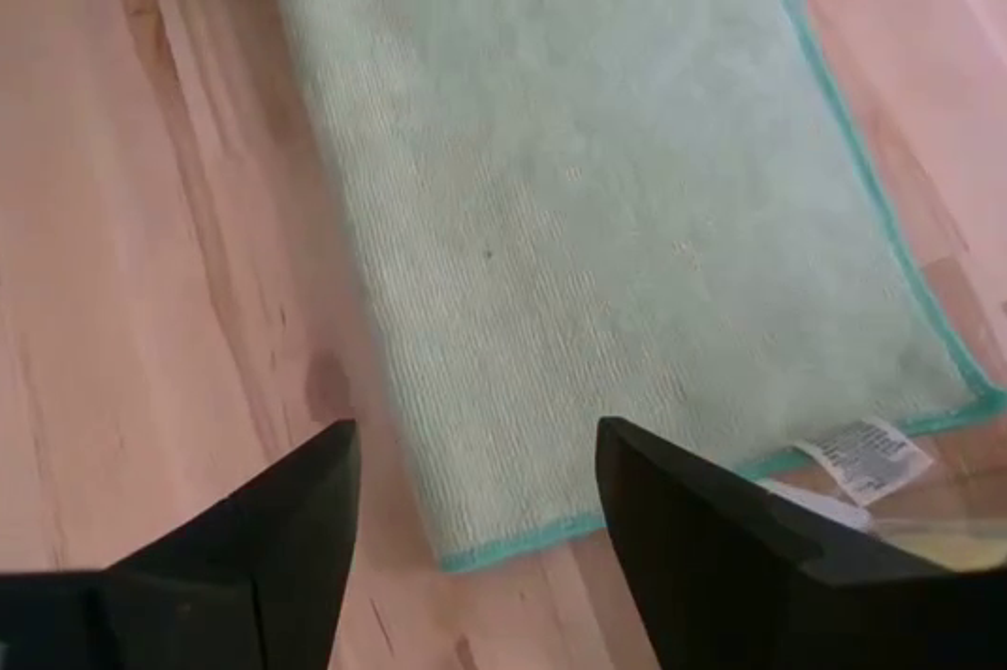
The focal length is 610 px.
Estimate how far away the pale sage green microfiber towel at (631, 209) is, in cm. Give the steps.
Actual size ≈ 19.6 cm
Endpoints: (366, 288), (853, 143)
Size in pixels = √((853 - 366)² + (288 - 143)²) = 508 px
Distance = focal length × actual size / size in pixels = 610 × 19.6 / 508 = 23.5 cm
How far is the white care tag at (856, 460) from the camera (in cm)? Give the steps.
Actual size ≈ 2.7 cm
Endpoints: (838, 480), (889, 425)
Size in pixels = √((889 - 838)² + (480 - 425)²) = 75 px
Distance = focal length × actual size / size in pixels = 610 × 2.7 / 75 = 22.0 cm
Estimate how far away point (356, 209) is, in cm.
24.2
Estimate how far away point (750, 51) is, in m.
0.243
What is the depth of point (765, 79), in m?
0.240
